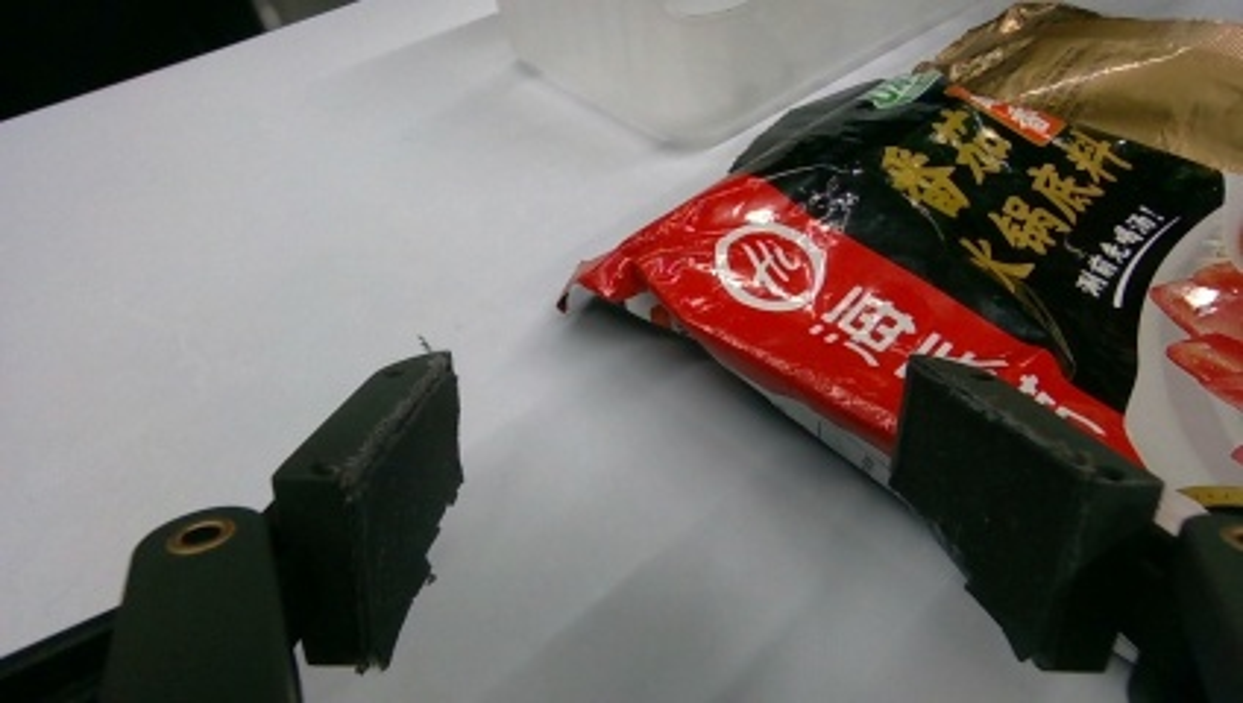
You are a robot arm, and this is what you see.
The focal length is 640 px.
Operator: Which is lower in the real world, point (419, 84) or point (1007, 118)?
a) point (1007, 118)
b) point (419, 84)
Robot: b
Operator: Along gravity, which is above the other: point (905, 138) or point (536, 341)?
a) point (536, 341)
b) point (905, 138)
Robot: b
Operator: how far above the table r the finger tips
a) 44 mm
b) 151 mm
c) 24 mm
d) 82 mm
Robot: a
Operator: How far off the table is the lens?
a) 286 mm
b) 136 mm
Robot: b
